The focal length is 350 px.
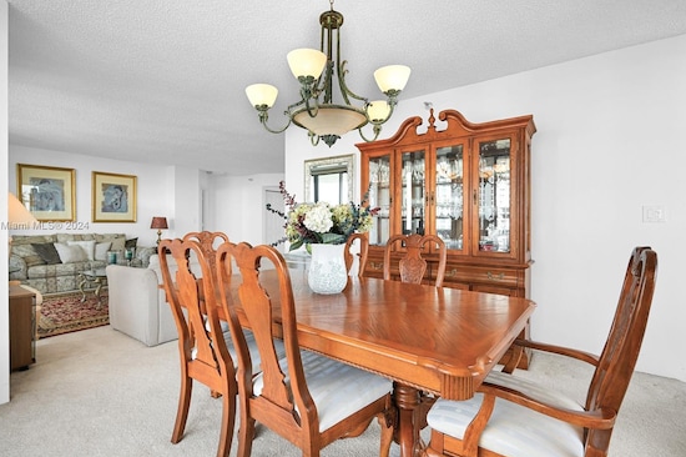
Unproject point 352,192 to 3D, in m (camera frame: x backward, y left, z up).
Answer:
(-4.14, -0.10, 0.42)

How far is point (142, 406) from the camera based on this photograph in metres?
2.07

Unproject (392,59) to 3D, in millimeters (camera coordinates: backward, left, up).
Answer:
(-2799, -385, 1346)

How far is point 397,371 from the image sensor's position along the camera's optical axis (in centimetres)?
105

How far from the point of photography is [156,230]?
24.7ft

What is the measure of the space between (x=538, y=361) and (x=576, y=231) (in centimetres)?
108

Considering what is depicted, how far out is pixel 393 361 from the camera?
1.05m

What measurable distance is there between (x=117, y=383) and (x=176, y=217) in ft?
19.3

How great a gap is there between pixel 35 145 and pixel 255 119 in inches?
164

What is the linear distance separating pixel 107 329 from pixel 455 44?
13.9 feet

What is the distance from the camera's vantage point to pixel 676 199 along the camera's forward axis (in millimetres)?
2587

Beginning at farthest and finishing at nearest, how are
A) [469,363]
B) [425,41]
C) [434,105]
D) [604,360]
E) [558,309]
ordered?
1. [434,105]
2. [558,309]
3. [425,41]
4. [604,360]
5. [469,363]

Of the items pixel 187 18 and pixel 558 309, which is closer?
pixel 187 18

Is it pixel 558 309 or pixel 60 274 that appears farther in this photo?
pixel 60 274

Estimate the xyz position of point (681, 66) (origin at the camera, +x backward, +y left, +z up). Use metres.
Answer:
(-2.57, -2.37, 1.14)

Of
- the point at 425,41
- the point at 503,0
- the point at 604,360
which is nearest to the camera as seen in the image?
the point at 604,360

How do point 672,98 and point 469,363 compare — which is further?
point 672,98

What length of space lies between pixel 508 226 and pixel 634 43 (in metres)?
1.57

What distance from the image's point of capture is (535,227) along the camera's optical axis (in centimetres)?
310

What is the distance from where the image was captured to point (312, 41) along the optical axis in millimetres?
2506

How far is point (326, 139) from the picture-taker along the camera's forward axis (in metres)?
2.20

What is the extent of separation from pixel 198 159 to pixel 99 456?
6.14 meters

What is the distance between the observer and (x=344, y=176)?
423 cm
